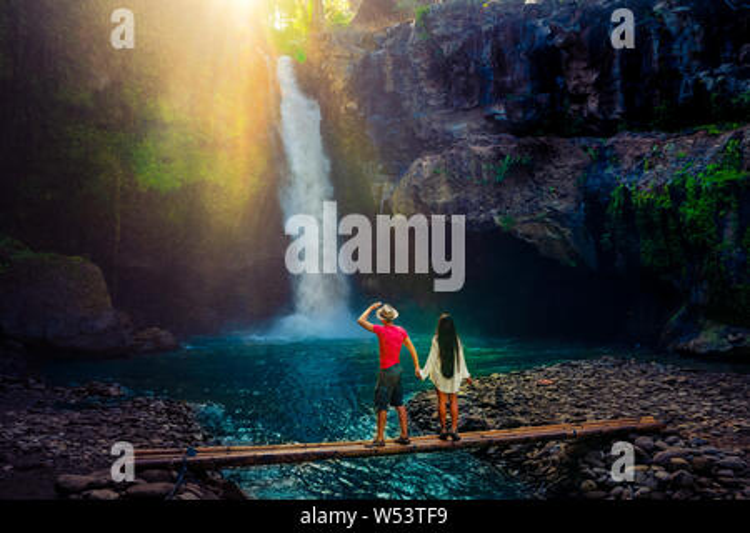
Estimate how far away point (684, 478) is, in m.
5.47
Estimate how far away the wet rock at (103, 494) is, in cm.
488.5
